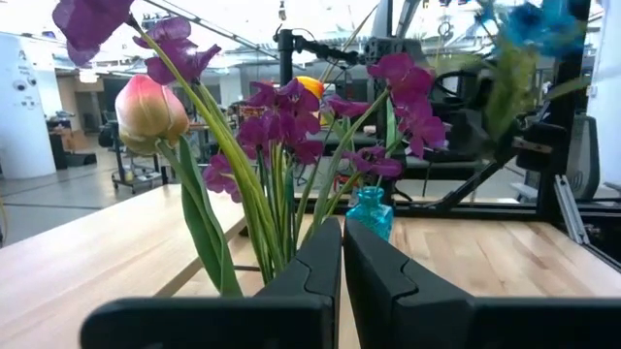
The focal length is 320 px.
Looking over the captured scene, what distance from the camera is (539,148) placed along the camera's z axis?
0.41m

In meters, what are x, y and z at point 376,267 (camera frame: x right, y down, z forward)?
(0.014, 0.020, 0.070)

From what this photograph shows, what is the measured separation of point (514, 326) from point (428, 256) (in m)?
0.56

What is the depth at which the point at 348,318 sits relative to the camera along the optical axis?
40.3 cm

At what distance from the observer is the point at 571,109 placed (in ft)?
2.01

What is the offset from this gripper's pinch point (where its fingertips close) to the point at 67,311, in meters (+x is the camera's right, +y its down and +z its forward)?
(-0.339, 0.161, 0.306)

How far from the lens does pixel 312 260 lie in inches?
2.91

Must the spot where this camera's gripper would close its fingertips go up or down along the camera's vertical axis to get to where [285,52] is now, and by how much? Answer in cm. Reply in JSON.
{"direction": "up", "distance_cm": 43.0}

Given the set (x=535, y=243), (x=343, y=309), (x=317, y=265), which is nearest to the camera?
(x=317, y=265)

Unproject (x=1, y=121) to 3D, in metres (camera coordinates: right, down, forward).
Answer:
(-3.575, -0.637, 3.572)

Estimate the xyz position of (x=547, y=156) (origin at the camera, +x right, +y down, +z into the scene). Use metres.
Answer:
(0.311, -0.027, 0.413)

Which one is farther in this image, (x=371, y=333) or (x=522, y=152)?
(x=522, y=152)

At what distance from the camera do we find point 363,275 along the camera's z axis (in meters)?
0.08

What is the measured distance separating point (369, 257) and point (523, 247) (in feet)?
2.05

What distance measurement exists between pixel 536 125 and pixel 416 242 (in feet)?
0.95

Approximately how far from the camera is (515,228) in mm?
653

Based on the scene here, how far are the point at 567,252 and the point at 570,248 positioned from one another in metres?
0.02

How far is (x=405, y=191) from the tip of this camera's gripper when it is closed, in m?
0.76

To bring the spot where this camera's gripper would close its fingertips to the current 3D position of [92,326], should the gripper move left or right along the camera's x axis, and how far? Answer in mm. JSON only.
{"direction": "left", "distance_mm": 35}

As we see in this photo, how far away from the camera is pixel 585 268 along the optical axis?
1.632 ft

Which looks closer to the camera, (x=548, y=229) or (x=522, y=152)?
(x=522, y=152)

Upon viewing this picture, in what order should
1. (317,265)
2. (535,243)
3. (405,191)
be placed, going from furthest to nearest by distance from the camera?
(405,191) → (535,243) → (317,265)

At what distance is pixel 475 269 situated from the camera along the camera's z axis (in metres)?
0.50

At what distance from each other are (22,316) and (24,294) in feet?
0.21

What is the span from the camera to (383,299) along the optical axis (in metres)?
0.06

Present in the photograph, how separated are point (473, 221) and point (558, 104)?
288 mm

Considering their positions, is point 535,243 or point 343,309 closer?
point 343,309
